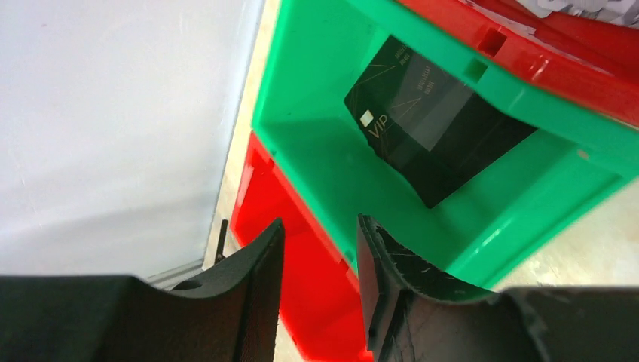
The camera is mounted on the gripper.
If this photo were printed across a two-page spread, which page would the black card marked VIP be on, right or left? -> Right.
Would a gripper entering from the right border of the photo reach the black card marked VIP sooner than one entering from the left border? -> Yes.
